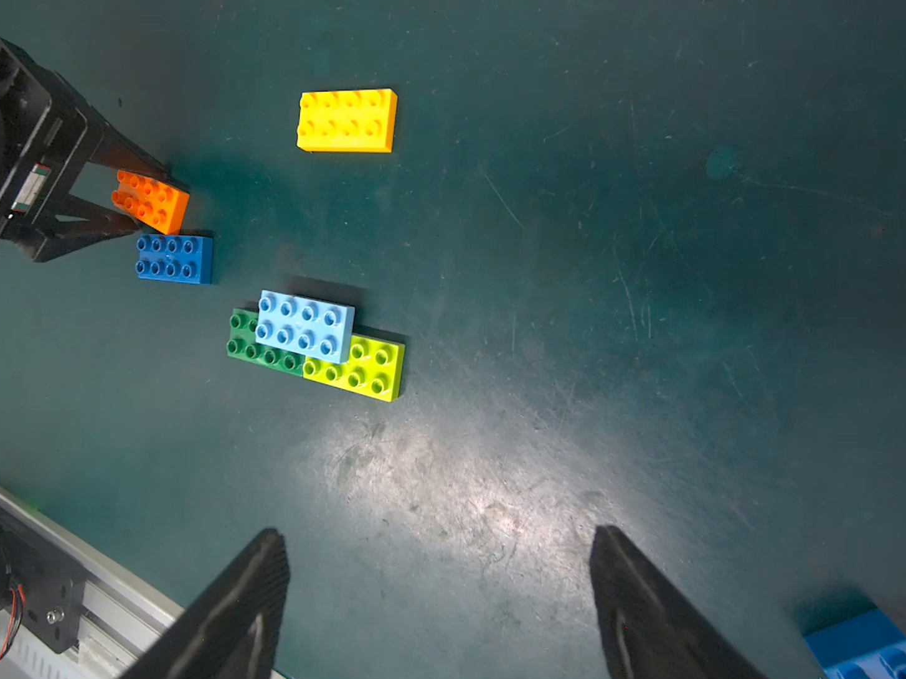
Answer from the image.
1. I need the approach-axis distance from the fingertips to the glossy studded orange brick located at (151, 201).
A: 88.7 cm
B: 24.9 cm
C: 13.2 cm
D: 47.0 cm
B
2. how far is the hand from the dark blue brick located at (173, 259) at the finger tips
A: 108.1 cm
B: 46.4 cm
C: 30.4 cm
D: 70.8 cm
C
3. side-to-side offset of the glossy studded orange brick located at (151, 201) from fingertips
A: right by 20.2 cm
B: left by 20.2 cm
B
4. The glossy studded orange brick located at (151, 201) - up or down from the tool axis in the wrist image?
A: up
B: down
A
